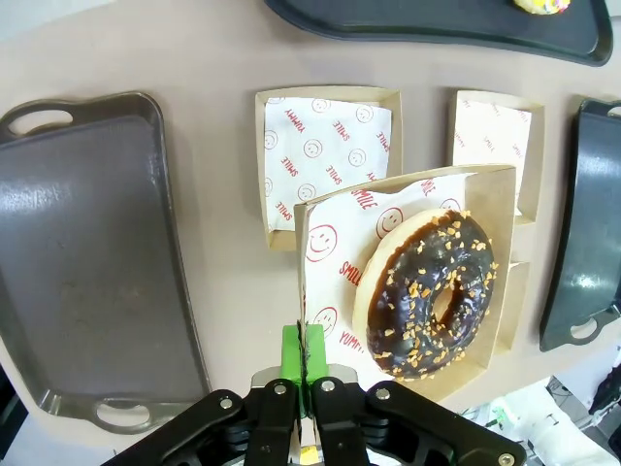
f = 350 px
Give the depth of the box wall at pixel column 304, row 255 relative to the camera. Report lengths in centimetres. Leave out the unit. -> 14
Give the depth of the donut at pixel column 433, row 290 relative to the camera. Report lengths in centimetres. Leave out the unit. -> 16
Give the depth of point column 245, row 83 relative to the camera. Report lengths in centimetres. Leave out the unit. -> 30
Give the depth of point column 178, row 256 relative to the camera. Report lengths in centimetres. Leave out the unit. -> 33
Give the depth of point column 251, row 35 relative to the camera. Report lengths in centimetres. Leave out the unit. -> 29
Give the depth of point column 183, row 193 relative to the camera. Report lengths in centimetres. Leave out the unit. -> 32
